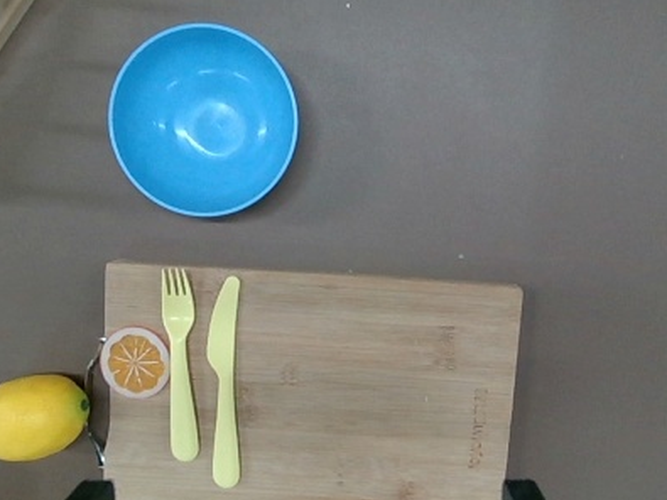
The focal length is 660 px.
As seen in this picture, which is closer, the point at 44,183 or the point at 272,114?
the point at 272,114

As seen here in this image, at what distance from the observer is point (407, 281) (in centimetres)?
51.5

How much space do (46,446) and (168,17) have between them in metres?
0.346

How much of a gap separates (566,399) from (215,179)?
33.5cm

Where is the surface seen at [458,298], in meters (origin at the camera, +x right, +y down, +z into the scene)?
(0.099, 0.038, 0.513)

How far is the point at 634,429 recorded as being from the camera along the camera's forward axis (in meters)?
0.535

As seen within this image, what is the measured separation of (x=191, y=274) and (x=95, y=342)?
0.348 feet

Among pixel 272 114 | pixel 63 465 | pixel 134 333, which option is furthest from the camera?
pixel 63 465

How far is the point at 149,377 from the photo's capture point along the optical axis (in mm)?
529

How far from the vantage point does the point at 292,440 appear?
0.535m

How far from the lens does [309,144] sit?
520 millimetres

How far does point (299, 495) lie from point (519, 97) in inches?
14.48

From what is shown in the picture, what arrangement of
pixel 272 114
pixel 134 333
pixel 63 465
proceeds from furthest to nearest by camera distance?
pixel 63 465, pixel 134 333, pixel 272 114

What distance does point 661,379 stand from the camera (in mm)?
529

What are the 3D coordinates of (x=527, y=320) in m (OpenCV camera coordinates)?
(0.158, 0.057, 0.528)

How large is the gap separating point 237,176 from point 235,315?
0.358 ft

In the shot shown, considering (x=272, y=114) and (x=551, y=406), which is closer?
(x=272, y=114)

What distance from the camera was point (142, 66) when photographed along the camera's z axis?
0.471 meters

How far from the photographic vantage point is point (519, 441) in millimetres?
541

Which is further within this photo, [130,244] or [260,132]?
[130,244]

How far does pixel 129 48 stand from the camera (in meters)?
0.517

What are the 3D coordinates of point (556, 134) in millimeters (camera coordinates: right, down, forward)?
(176, -91, 510)

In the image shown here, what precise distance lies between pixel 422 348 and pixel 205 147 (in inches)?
9.14
